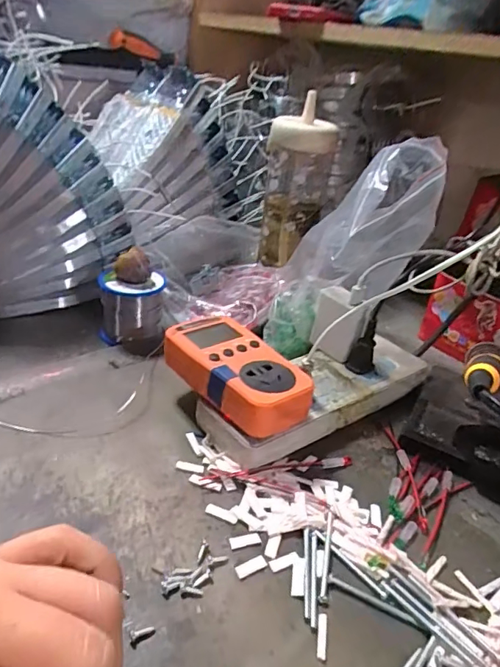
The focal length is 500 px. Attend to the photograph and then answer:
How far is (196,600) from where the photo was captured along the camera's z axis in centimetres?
29.0

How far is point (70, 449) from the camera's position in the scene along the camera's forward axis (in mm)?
378

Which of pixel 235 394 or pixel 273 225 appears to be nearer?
pixel 235 394

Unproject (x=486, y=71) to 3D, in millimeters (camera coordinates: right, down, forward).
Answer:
(300, -332, 640)

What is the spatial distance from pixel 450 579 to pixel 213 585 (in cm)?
15.2

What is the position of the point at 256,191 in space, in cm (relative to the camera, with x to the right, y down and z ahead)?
(1.0, -19.7, 69.9)

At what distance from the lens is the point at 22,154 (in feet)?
1.529

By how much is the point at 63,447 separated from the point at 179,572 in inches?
5.45

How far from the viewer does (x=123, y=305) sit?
0.490 metres

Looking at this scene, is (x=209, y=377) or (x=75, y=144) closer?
(x=209, y=377)

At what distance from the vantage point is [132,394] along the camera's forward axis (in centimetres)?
43.2

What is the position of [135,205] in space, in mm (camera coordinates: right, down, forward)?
(-131, -146, 575)

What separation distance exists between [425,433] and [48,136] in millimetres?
433

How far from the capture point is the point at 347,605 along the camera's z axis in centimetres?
29.9

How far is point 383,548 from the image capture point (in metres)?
0.330

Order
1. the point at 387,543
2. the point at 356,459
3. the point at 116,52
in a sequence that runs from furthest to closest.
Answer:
the point at 116,52, the point at 356,459, the point at 387,543

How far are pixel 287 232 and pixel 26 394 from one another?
347 mm

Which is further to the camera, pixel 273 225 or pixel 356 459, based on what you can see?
pixel 273 225

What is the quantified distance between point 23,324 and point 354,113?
47.2cm

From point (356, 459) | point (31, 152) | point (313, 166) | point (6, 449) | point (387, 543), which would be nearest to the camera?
point (387, 543)

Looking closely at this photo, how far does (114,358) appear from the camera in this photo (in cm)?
47.9

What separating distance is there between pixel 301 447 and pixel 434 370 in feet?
0.634

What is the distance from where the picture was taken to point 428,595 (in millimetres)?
307
